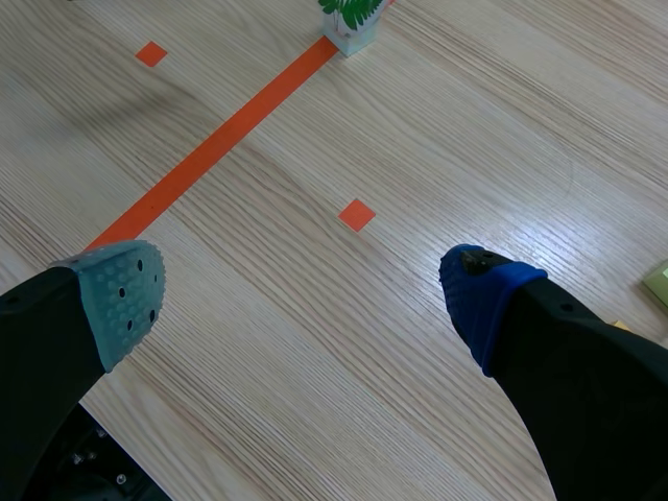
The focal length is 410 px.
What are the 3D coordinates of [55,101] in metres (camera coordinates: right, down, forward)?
(-0.225, -0.116, 0.319)

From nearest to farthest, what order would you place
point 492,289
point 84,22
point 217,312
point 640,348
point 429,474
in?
point 640,348 → point 492,289 → point 429,474 → point 217,312 → point 84,22

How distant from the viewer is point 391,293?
281 millimetres

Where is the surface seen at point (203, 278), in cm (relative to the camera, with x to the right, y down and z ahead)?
(-9.4, 2.0, 27.8)

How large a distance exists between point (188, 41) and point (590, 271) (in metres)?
0.370

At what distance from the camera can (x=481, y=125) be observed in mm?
330

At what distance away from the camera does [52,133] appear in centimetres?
31.0

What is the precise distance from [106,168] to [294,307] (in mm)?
177

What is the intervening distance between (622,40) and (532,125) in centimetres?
13.8

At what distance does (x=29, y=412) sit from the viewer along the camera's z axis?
0.076 m

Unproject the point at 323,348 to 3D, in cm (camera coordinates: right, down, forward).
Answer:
(-1.1, 6.5, 26.7)

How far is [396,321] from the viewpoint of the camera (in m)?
0.275

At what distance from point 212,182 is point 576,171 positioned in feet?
0.926

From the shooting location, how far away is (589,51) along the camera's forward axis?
1.184ft

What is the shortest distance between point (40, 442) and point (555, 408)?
3.97 inches

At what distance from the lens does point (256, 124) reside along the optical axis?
0.320 meters

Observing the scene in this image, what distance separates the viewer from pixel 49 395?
0.265ft

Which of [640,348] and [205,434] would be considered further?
[205,434]

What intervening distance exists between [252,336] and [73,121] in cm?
22.2

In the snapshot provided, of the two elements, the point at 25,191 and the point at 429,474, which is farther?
the point at 25,191

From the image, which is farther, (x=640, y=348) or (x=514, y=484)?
(x=514, y=484)

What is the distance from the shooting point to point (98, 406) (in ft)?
0.818

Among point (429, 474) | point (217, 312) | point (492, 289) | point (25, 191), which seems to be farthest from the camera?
point (25, 191)
